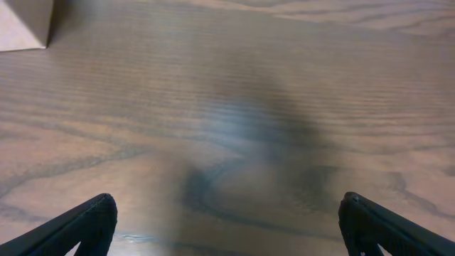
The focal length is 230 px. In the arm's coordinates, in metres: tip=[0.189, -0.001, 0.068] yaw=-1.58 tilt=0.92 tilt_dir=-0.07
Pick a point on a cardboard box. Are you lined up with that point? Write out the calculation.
Cardboard box: pixel (24, 13)
Spot straight below the gripper: (216, 228)
Error right in the image ≈ -0.175 m
Error up in the image ≈ 0.165 m
Image right, in the arm's axes = (cos(yaw), sin(yaw)) = (cos(-1.58), sin(-1.58)) = (-0.009, -1.000)
Image up, in the arm's axes = (-sin(yaw), cos(yaw)) = (1.000, -0.009)
Move = error right · image right + error up · image up = -0.175 · (-0.009, -1.000) + 0.165 · (1.000, -0.009) = (0.167, 0.174) m
New position = tip + move = (0.189, -0.001) + (0.167, 0.174) = (0.356, 0.173) m
Distance to move = √(0.167² + 0.174²) = 0.241 m
Lined up (within 0.02 m)? 0.241 ≥ 0.02, so no
